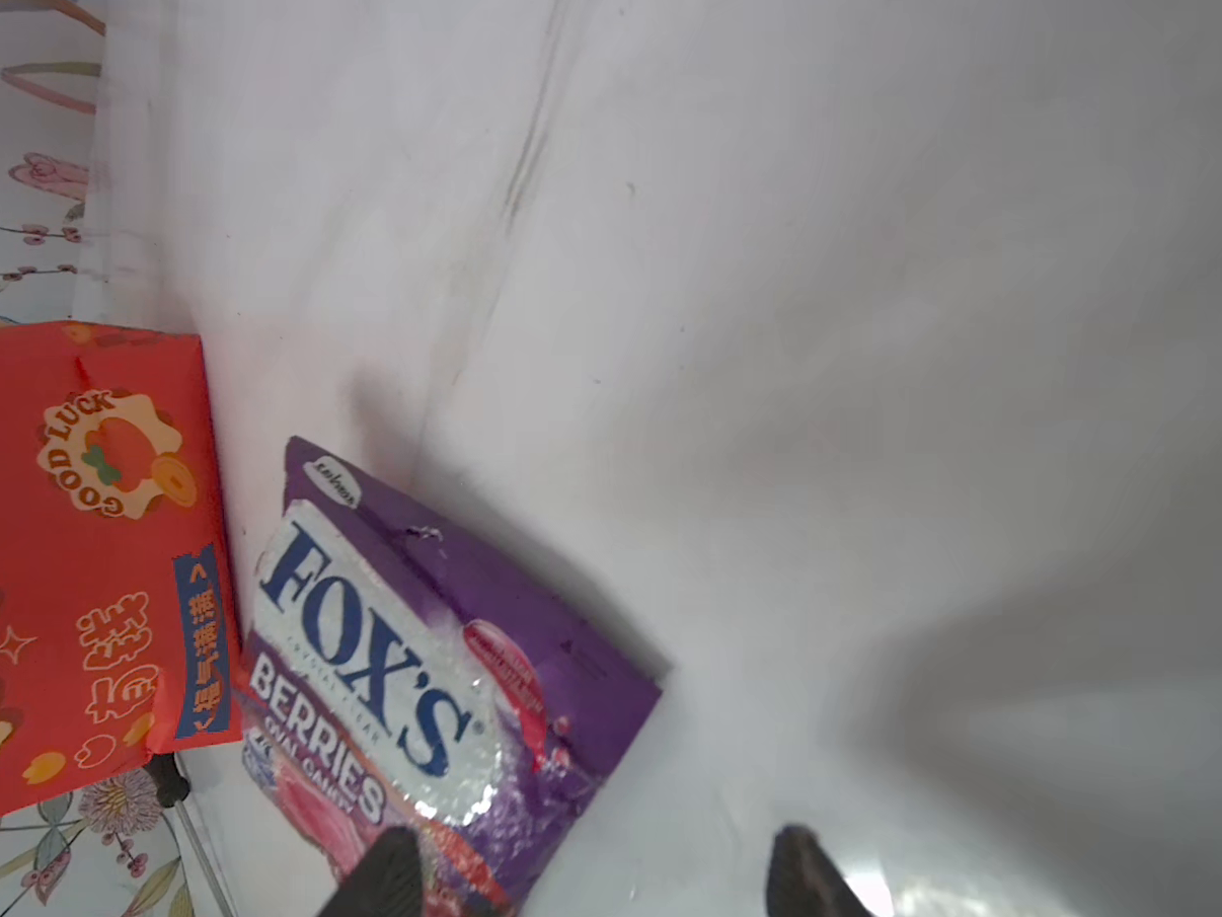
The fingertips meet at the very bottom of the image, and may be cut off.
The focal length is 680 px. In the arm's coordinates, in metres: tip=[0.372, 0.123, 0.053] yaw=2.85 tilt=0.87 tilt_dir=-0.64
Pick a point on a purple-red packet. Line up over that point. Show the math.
Purple-red packet: at (441, 705)
Going straight down, the gripper lands at: (743, 749)
Error right in the picture ≈ -0.060 m
Error up in the picture ≈ -0.006 m (measured in the arm's xy plane; from this camera angle, the point appears above the landing spot)
Picture right, in the arm's axes = (cos(yaw), sin(yaw)) = (cos(2.85), sin(2.85)) = (-0.958, 0.287)
Picture up, in the arm's axes = (-sin(yaw), cos(yaw)) = (-0.287, -0.958)
Move = error right · picture right + error up · picture up = -0.060 · (-0.958, 0.287) + (-0.006) · (-0.287, -0.958) = (0.059, -0.011) m
New position = tip + move = (0.372, 0.123) + (0.059, -0.011) = (0.431, 0.112) m
Distance to move = √(0.059² + (-0.011)²) = 0.060 m
Already lined up (within 0.02 m)? 0.060 ≥ 0.02, so no
